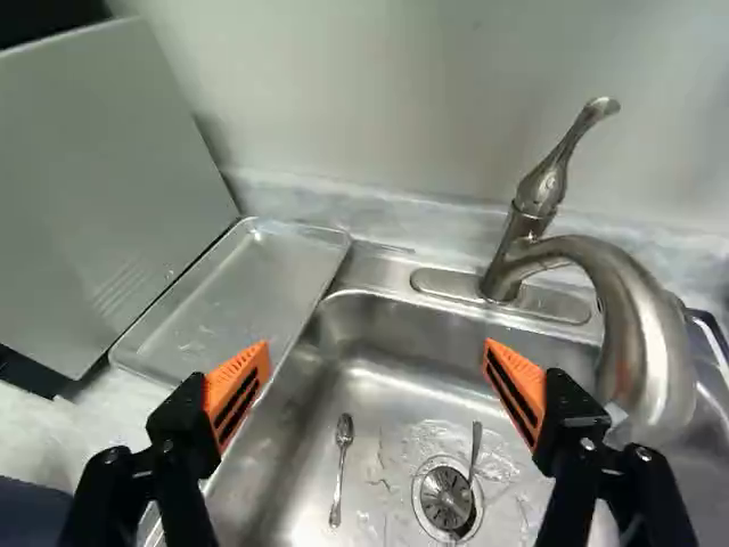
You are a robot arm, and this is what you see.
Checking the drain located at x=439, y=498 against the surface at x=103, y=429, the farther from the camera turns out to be the drain located at x=439, y=498.
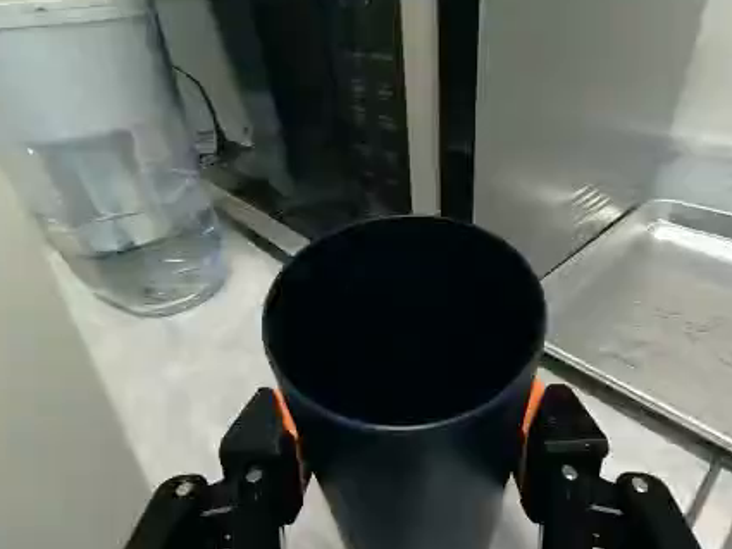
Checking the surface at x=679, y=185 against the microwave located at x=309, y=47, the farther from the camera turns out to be the surface at x=679, y=185.
